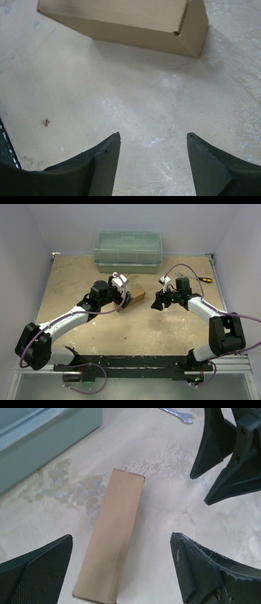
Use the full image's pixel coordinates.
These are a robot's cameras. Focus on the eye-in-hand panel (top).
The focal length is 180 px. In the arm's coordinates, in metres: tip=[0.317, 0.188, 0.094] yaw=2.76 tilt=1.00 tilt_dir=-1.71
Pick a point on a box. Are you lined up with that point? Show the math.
Box: pixel (122, 15)
Where the gripper would land if lowered straight down: (177, 129)
Offset right in the image ≈ -0.027 m
Offset up in the image ≈ 0.105 m
Image right, in the arm's axes = (cos(yaw), sin(yaw)) = (cos(2.76), sin(2.76)) = (-0.928, 0.372)
Image up, in the arm's axes = (-sin(yaw), cos(yaw)) = (-0.372, -0.928)
Move = offset right × image right + offset up × image up = -0.027 × (-0.928, 0.372) + 0.105 × (-0.372, -0.928) = (-0.014, -0.107) m
Target = tip + move = (0.317, 0.188) + (-0.014, -0.107) = (0.303, 0.081) m
Distance to move = √((-0.014)² + (-0.107)²) = 0.108 m
Lined up (within 0.02 m)? 0.108 ≥ 0.02, so no
